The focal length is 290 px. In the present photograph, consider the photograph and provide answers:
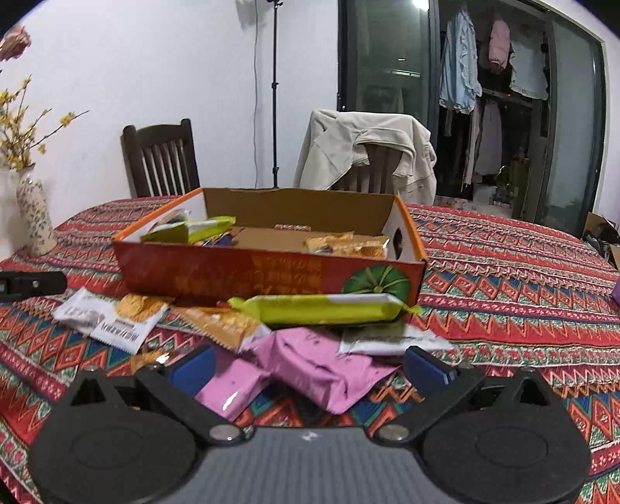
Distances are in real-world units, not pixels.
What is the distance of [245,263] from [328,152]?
37.78 inches

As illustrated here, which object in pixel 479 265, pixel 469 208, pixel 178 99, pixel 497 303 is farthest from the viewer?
pixel 469 208

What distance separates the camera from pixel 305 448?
0.167 ft

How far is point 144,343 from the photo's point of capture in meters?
0.23

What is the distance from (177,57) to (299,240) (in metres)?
1.10

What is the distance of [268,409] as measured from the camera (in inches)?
7.22

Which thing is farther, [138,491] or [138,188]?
[138,188]

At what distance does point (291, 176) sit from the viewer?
1.80 meters

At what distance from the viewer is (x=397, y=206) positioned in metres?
0.39

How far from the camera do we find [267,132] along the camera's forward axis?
1627 millimetres

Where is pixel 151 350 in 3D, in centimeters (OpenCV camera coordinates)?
(-14.2, 6.3, 22.5)

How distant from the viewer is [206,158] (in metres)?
1.25

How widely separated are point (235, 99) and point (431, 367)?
1.68 m

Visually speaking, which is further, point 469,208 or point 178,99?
point 469,208

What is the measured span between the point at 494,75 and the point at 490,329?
3.08 m

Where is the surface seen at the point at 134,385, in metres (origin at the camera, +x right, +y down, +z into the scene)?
(-0.056, 0.033, 0.074)

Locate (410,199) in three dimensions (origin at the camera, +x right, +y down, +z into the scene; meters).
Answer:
(0.406, -0.326, 1.091)

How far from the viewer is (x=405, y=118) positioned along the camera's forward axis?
96.8cm

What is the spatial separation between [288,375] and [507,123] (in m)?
3.84

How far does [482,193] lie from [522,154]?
0.88 m

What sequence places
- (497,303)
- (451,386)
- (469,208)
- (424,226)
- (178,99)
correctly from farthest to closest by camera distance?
(469,208), (178,99), (424,226), (497,303), (451,386)

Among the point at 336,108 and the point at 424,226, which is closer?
the point at 424,226

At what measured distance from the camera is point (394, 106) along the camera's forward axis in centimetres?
167.7
